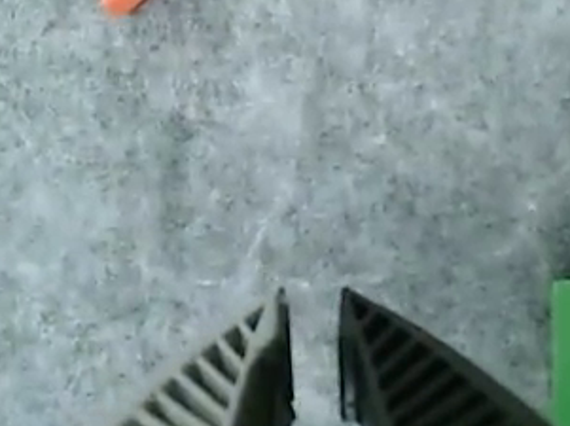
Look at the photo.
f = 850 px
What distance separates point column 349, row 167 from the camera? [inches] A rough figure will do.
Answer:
6 in or so.
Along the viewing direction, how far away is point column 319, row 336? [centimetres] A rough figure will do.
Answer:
About 16 cm.
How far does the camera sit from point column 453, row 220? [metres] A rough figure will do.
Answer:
I'd estimate 0.16 m.
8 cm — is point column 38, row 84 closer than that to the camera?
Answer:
No.
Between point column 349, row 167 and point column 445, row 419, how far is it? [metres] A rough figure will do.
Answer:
Approximately 0.07 m.
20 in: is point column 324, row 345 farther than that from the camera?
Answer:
No.
